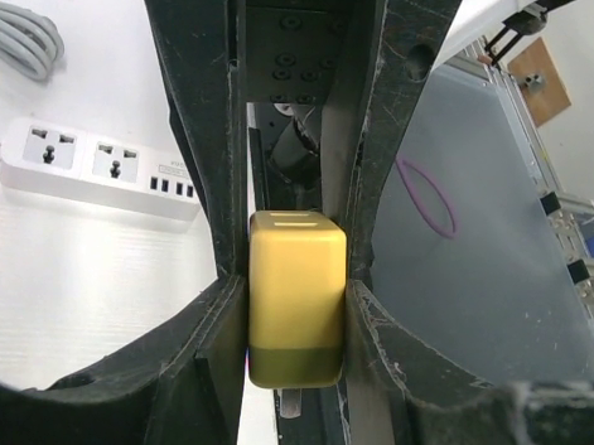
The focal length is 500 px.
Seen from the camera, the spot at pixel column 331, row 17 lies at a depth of 15 centimetres.
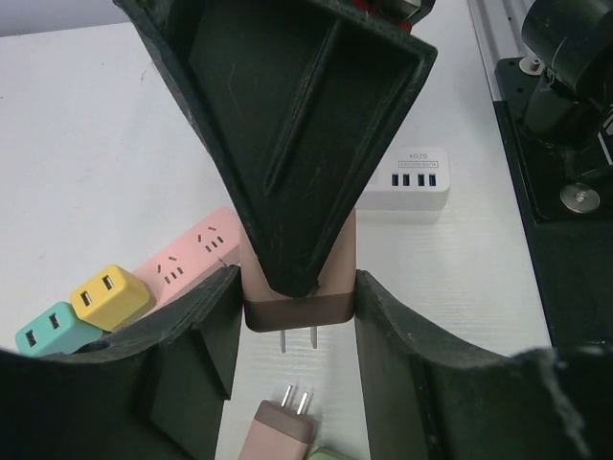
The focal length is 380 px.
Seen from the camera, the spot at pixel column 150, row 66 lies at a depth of 49 centimetres.
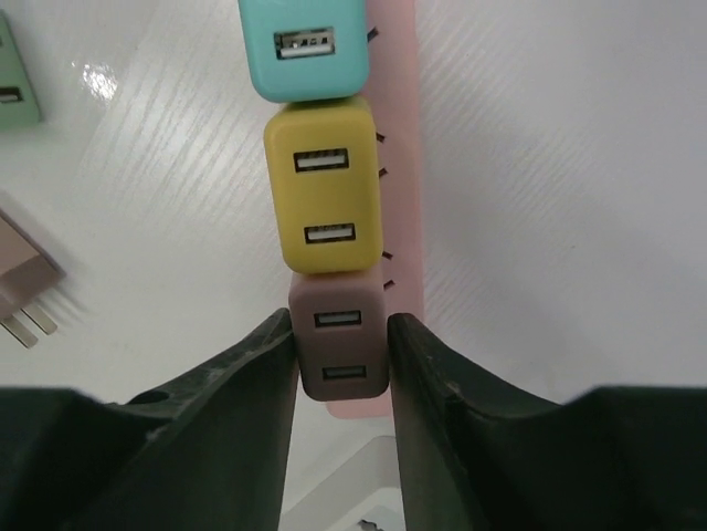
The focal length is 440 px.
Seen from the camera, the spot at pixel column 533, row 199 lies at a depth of 18 centimetres.
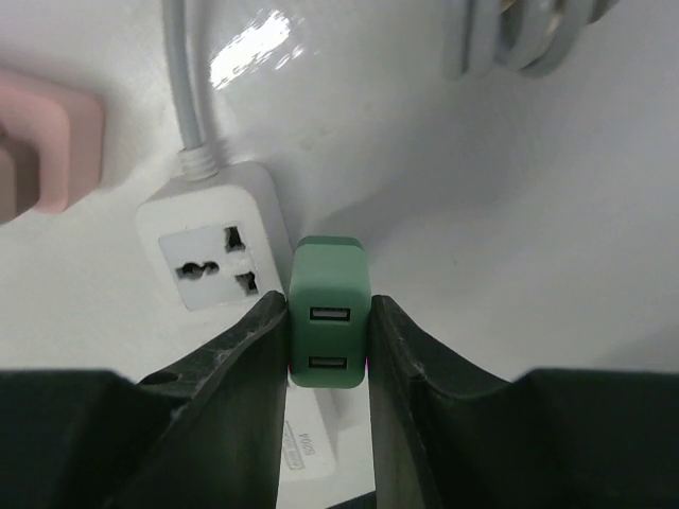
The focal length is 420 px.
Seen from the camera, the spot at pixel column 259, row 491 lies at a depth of 10 centimetres.
